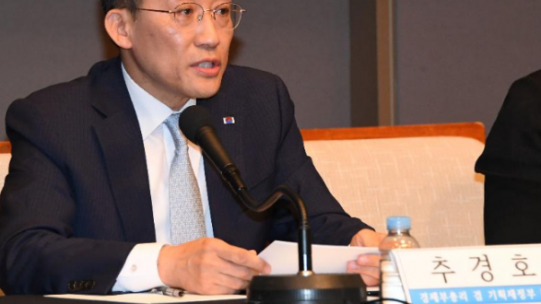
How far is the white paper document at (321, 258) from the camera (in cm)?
301.7
